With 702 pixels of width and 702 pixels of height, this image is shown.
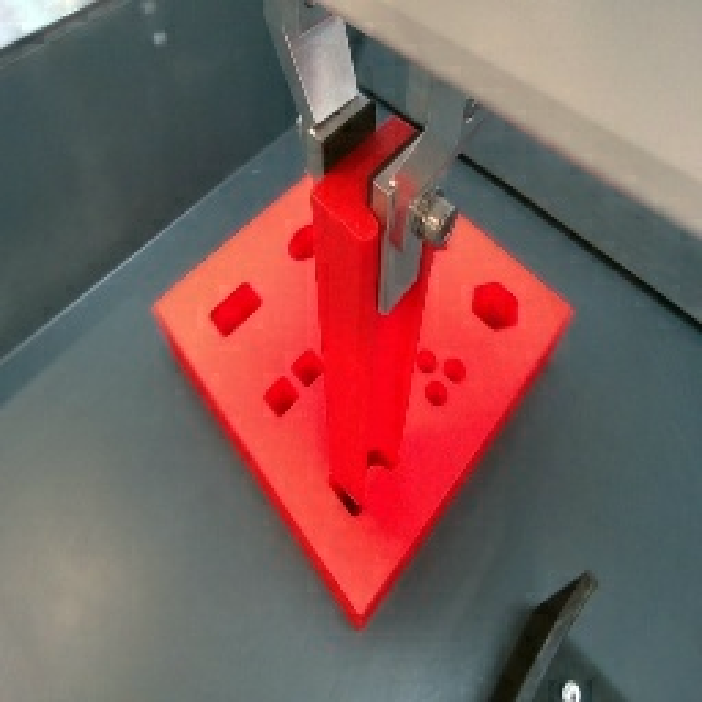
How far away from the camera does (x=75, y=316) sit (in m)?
0.385

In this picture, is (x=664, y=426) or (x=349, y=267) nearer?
(x=349, y=267)

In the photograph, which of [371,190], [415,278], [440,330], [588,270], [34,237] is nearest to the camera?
[371,190]

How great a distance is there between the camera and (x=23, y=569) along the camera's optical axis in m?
0.290

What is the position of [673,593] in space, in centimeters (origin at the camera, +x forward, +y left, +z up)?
(27.8, -21.6, -11.9)

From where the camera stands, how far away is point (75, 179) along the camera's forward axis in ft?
1.188

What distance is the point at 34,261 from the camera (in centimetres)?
36.0

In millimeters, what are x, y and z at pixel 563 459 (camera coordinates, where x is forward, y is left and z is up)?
(319, -165, -61)

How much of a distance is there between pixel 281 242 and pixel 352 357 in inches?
8.26

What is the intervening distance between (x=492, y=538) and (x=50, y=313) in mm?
396

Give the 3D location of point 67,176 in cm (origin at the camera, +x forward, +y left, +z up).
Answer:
(35.7, 23.2, 11.0)

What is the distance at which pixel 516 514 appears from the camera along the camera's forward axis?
0.991 feet

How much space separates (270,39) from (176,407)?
0.299 m

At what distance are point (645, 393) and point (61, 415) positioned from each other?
1.542 feet

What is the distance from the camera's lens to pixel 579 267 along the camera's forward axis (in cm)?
39.9

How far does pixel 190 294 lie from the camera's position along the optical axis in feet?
1.077

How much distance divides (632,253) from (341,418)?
0.334 meters

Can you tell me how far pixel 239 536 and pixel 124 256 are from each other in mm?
245

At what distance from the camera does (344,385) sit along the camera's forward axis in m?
0.176

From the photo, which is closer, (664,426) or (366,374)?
(366,374)

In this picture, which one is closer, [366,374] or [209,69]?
[366,374]

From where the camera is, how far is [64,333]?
1.237 ft

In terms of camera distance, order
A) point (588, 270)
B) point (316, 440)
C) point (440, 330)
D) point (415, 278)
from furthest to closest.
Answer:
1. point (588, 270)
2. point (440, 330)
3. point (316, 440)
4. point (415, 278)
